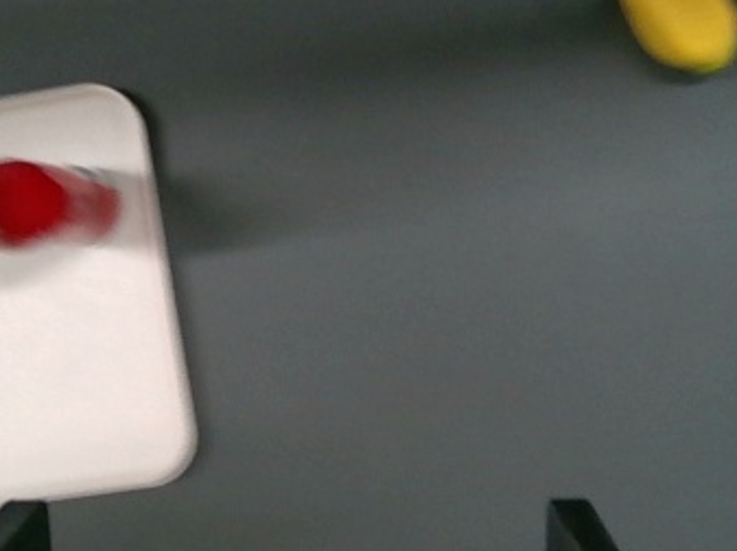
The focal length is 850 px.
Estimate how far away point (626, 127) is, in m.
0.55
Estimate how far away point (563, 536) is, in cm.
12.2
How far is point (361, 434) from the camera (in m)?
0.56
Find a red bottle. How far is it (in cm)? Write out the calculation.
Location: (14, 204)
Endpoints: (9, 160), (9, 245)
Size in pixels = 245 - 160 = 85 px
Physical size ≈ 4.4 cm
Distance from the camera = focal length × physical size / size in pixels = 850 × 4.4 / 85 = 44.0 cm
